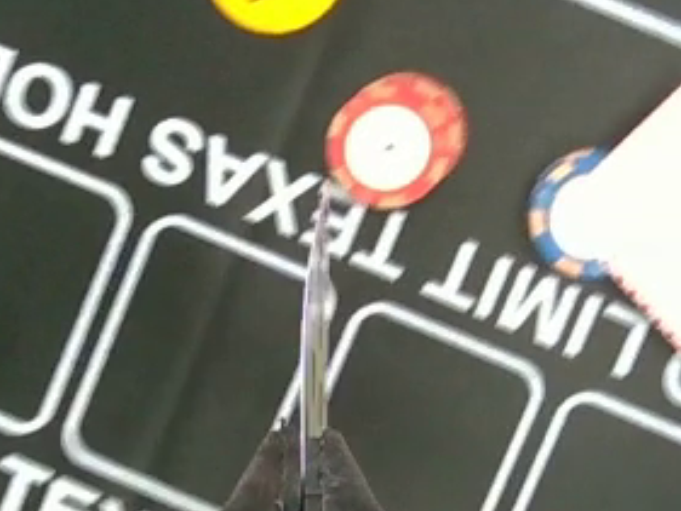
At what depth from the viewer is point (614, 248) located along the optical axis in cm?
31.6

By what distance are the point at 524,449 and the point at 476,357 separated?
0.120ft

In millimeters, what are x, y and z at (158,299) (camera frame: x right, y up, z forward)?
(-65, -16, 336)

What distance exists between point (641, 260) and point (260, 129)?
0.137 m

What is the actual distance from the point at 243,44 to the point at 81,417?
144 mm

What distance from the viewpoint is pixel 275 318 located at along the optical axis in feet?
1.098

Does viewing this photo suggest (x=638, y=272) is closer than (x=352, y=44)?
Yes

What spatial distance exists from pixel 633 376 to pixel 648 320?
0.020 metres

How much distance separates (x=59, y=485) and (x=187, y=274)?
0.293 feet

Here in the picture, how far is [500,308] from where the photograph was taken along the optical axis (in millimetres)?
333

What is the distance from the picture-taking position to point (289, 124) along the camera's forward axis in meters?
0.338

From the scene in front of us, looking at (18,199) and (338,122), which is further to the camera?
(18,199)

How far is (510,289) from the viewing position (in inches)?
13.11

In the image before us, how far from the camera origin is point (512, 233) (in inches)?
13.15

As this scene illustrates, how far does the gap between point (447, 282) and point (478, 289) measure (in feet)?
0.037

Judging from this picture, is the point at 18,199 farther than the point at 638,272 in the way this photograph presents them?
Yes

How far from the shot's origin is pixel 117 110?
13.37 inches

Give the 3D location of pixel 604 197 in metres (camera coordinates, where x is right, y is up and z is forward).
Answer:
(0.086, 0.019, 0.316)

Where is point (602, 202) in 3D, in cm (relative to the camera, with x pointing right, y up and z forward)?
(8.6, 1.7, 31.6)

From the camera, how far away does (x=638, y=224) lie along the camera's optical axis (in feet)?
1.036

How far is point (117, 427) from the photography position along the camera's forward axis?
1.098 ft
